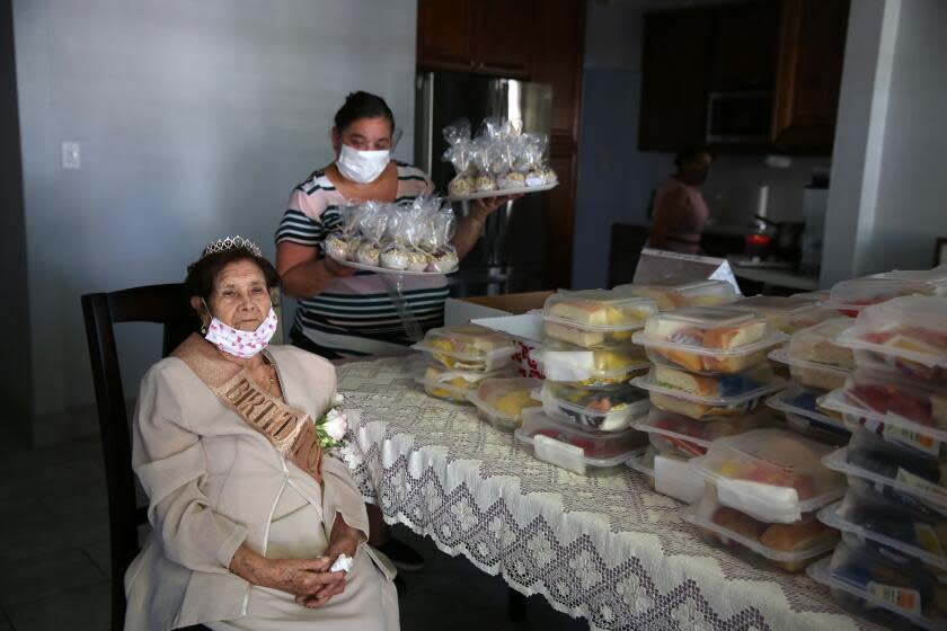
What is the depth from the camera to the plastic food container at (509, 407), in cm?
152.1
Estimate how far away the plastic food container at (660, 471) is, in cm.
123.1
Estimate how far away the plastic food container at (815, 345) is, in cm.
115.4
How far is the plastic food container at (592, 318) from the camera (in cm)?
136.6
